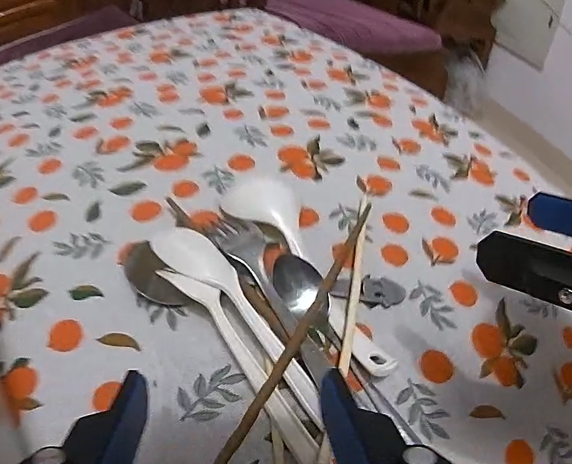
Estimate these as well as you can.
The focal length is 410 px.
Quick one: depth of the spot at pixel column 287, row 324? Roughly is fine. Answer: The camera is 21 cm from the spot at pixel column 287, row 324.
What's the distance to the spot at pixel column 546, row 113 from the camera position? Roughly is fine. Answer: Close to 143 cm.
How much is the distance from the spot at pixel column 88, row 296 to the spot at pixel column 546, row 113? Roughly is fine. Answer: About 182 cm.
